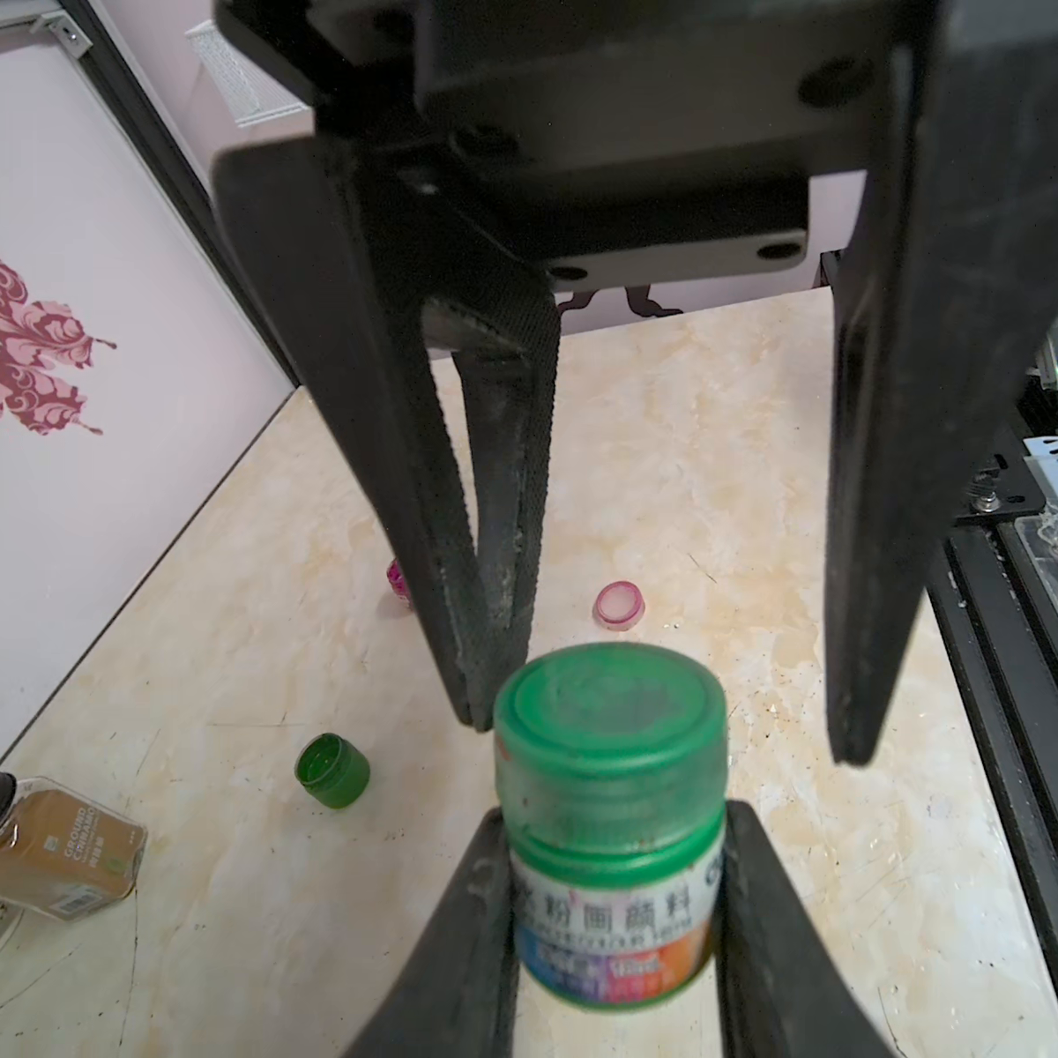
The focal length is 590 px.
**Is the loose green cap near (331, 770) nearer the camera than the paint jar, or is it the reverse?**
The paint jar sits closer.

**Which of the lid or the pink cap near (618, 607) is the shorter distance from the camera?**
The lid.

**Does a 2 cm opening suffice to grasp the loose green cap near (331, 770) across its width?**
No

